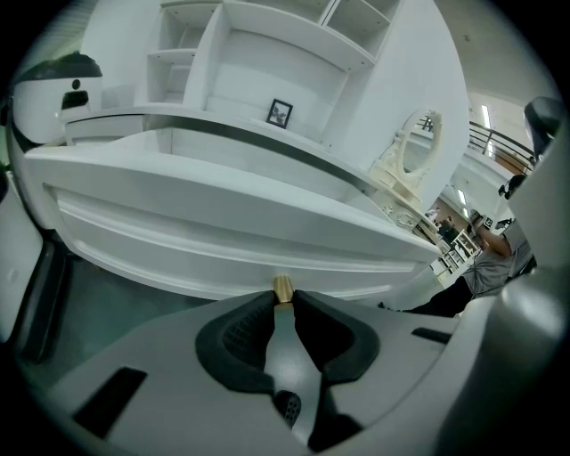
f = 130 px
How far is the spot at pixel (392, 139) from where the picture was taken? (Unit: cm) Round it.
79
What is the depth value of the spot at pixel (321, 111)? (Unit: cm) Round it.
66
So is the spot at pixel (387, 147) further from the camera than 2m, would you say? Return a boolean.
False
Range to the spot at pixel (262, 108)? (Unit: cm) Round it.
61
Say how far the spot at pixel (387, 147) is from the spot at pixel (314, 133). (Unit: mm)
646
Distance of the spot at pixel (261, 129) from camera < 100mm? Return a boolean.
False
